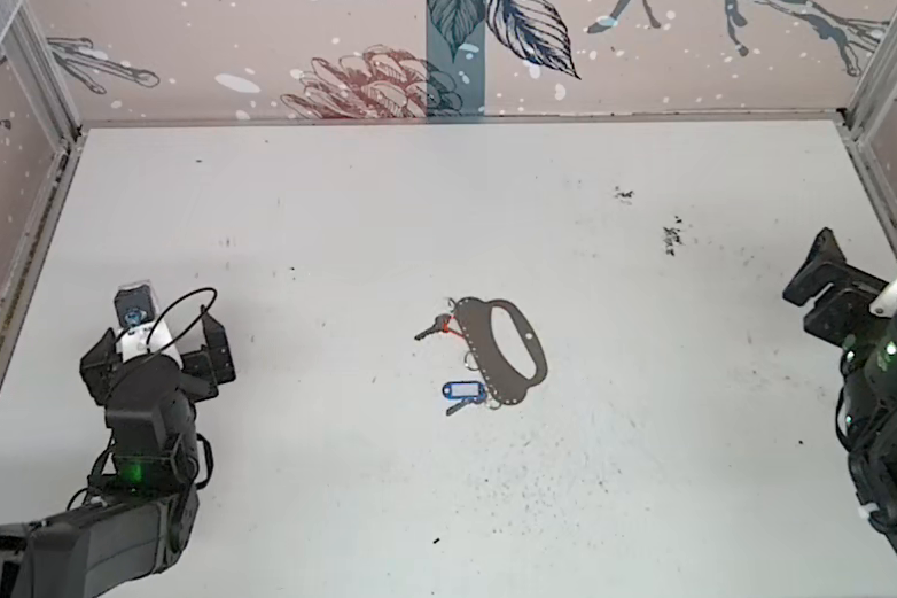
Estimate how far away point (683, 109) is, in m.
1.293
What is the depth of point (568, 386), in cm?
97.3
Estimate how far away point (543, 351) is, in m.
0.998
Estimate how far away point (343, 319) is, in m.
1.023
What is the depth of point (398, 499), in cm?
88.7
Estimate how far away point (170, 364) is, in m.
0.714
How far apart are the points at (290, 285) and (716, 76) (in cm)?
69.7
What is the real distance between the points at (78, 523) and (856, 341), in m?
0.598
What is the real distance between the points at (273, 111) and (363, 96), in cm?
14.2
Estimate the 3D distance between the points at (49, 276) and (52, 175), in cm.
23.2
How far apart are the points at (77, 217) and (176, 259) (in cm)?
18.1
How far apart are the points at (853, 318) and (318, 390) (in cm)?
56.9
